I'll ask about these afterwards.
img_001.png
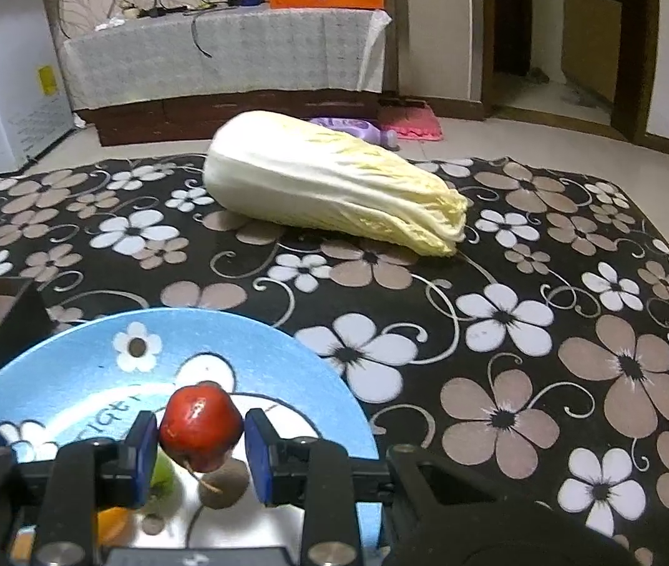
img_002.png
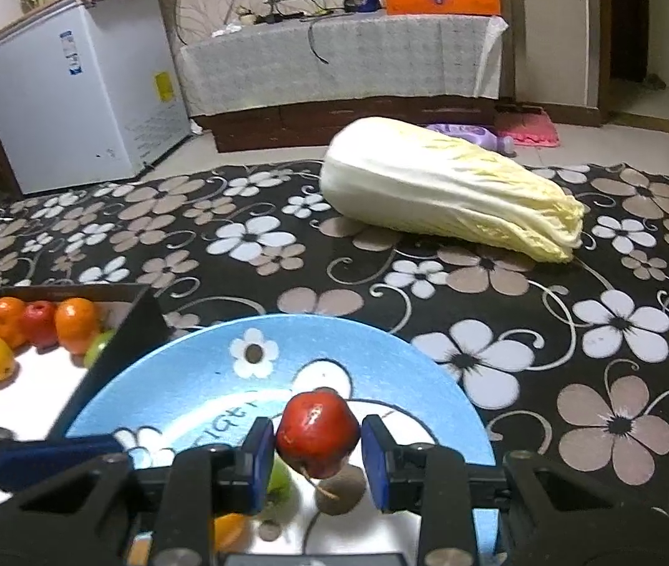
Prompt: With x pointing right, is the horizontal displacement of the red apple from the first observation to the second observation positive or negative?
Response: positive

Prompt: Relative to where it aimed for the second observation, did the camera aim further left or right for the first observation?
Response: right

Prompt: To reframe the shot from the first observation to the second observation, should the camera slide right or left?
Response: left

